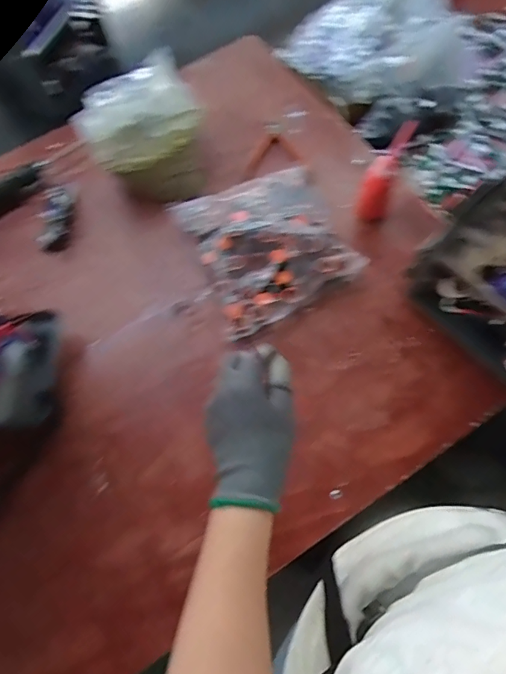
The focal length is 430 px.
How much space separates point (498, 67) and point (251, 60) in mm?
504

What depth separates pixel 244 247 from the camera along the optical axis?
60.2 centimetres

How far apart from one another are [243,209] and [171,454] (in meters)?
0.349

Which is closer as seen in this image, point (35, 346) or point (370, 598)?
point (370, 598)

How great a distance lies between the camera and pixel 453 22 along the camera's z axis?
865 millimetres

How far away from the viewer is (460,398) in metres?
0.538

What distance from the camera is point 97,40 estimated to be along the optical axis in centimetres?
89.5

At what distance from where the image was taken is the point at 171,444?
543 millimetres

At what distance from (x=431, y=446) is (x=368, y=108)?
63.3 cm

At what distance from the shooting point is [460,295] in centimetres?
51.2

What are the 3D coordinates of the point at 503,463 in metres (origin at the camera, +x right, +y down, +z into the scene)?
(0.548, 0.276, 0.944)

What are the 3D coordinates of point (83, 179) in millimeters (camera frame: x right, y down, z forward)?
(-274, -256, 697)

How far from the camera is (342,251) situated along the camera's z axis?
588 mm

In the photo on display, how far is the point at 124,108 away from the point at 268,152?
23.8 cm

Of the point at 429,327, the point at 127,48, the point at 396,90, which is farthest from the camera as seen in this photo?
the point at 127,48

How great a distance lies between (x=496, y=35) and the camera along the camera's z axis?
0.900 metres

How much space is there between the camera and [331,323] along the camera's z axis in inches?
23.12

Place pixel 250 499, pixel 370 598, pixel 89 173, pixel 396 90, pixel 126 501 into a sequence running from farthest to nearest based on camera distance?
pixel 396 90 > pixel 89 173 > pixel 126 501 > pixel 370 598 > pixel 250 499

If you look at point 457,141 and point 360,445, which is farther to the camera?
point 457,141

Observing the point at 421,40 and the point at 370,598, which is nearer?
the point at 370,598

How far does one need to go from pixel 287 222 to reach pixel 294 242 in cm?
3.5

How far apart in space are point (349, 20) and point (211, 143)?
0.394 m

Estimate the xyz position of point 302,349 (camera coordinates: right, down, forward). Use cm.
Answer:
(6.6, 1.7, 56.9)
